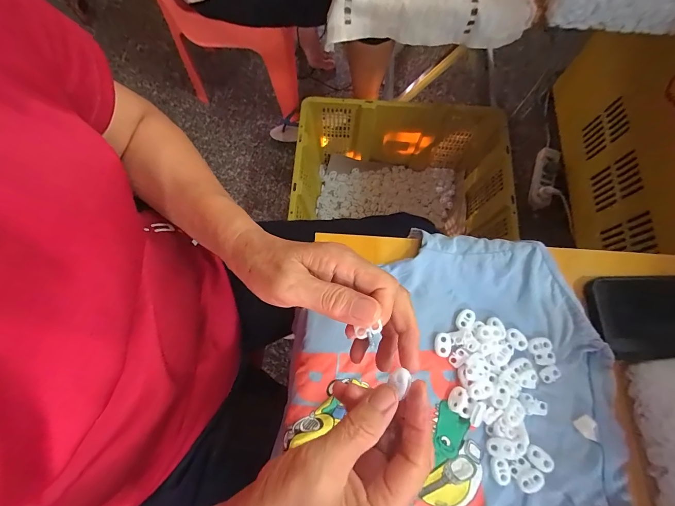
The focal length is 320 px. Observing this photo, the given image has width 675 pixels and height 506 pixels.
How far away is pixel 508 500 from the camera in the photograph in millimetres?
279

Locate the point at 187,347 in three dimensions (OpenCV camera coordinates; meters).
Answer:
(-0.147, 0.092, 0.314)

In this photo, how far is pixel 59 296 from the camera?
0.185 meters

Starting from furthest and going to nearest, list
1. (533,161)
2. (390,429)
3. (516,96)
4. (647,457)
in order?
(516,96) → (533,161) → (647,457) → (390,429)

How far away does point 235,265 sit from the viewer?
0.240m

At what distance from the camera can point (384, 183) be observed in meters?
0.924

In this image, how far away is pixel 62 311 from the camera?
187 millimetres

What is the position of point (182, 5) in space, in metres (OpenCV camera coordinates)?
(-0.337, -0.538, 0.697)

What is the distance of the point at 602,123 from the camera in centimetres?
79.3

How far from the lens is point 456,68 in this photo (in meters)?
1.020

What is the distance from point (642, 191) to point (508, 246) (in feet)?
1.980

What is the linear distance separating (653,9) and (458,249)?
46.0 cm

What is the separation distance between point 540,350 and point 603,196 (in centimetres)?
70.6

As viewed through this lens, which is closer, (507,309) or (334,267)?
(334,267)

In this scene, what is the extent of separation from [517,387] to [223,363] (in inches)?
12.26

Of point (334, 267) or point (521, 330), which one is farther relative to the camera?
point (521, 330)

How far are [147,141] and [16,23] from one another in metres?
0.120

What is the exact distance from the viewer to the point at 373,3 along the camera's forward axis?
1.659 ft

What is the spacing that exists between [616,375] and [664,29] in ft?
1.715

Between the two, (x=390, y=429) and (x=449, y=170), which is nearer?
(x=390, y=429)

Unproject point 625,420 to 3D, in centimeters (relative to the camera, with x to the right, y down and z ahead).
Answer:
(26.4, 15.3, 29.4)

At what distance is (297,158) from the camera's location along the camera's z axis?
682 millimetres

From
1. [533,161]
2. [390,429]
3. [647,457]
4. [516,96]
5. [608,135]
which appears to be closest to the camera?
[390,429]
